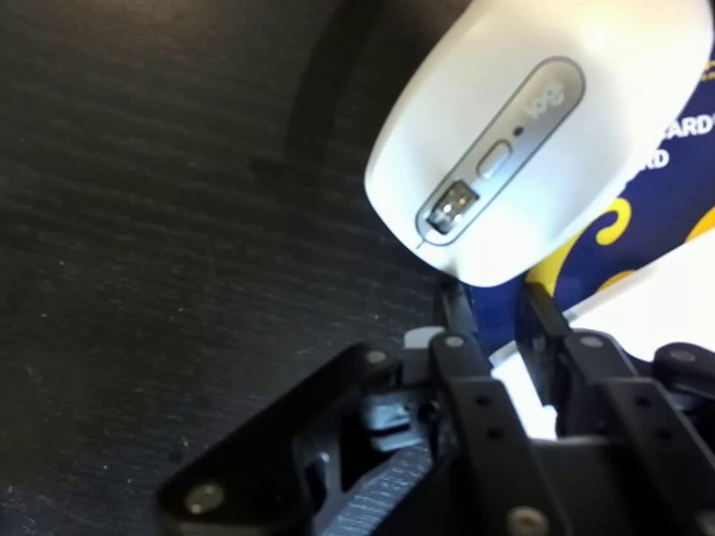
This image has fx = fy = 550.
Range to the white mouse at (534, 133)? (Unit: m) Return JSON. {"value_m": 0.129}
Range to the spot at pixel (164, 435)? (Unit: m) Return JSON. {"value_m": 0.207}
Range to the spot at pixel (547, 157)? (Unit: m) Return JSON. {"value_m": 0.130}
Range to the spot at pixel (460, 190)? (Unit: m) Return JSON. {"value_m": 0.138}
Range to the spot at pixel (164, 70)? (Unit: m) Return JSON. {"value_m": 0.176}
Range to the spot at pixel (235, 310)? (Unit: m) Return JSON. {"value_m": 0.191}
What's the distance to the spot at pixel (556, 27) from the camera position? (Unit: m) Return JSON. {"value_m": 0.123}
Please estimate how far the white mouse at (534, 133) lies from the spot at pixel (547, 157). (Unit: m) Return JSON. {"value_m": 0.007}
